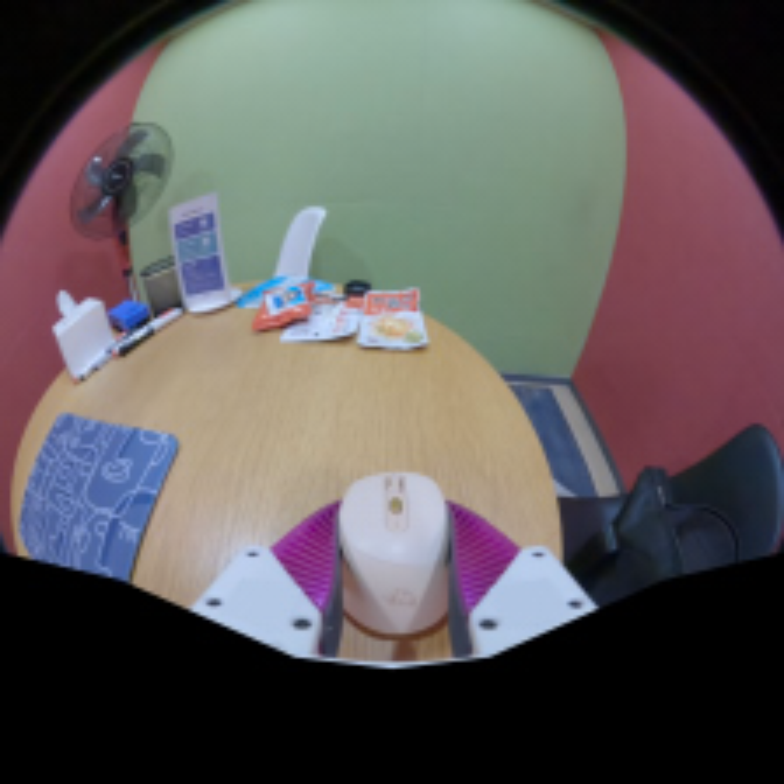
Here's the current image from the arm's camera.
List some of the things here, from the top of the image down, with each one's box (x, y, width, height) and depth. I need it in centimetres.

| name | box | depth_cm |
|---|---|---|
| sign stand | [168, 192, 74, 120] | 36.9 |
| orange snack packet | [252, 280, 63, 52] | 39.2 |
| orange snack packet | [364, 287, 56, 28] | 44.1 |
| white food packet | [280, 304, 80, 39] | 39.9 |
| white food packet | [357, 312, 70, 38] | 38.9 |
| white plastic stand | [192, 546, 130, 112] | 6.6 |
| white plastic stand | [469, 546, 126, 112] | 6.7 |

